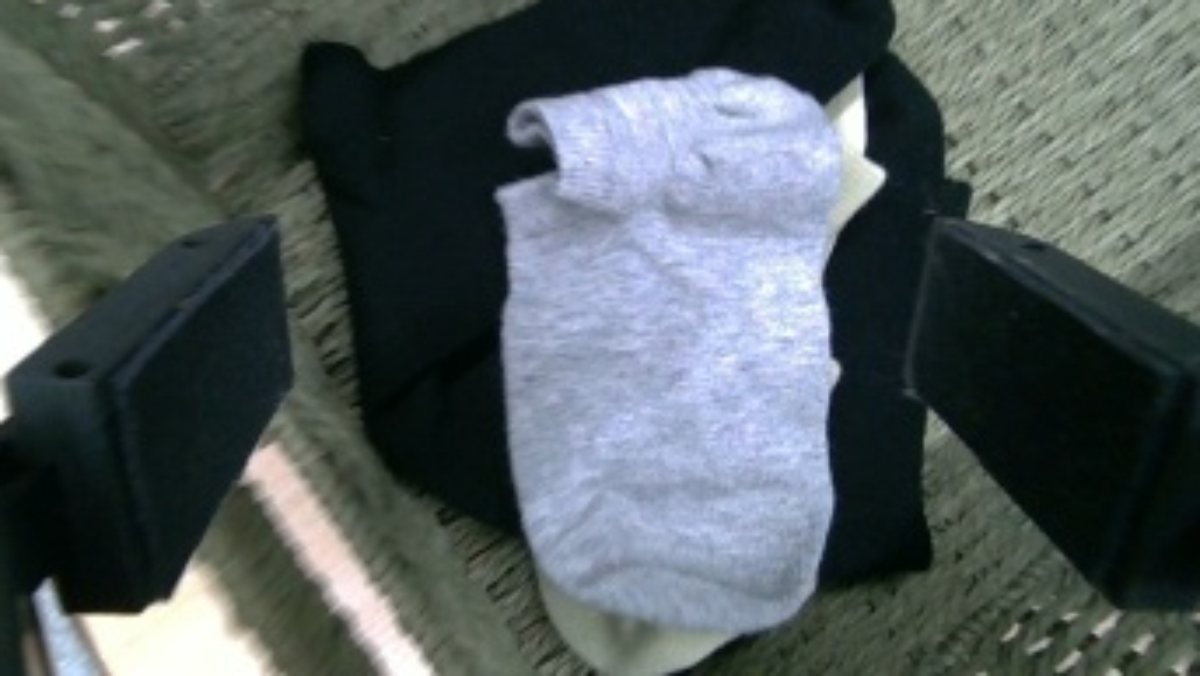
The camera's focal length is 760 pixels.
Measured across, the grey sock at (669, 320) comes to 7.6 centimeters.
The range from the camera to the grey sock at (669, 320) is 17.6 centimeters.
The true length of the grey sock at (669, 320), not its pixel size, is 11.8 centimeters.
